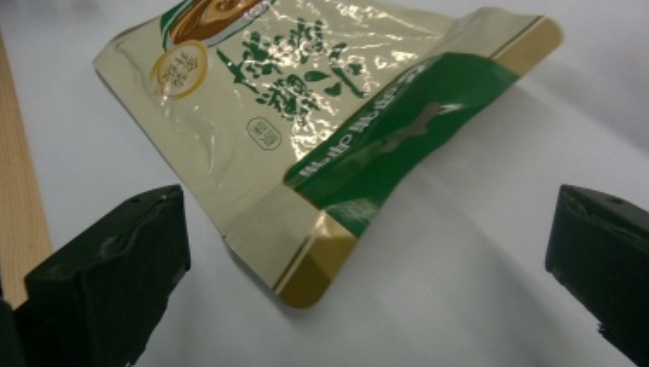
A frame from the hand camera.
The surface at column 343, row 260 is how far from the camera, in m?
Approximately 0.107 metres.
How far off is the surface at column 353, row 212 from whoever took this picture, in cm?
Maybe 11.1 centimetres.
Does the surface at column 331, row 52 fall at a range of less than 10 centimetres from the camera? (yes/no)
no
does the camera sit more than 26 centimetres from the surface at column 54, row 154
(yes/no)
no
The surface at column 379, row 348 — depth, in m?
The surface at column 379, row 348 sits about 0.108 metres away.
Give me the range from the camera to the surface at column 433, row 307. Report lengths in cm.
Maybe 11.1 centimetres.
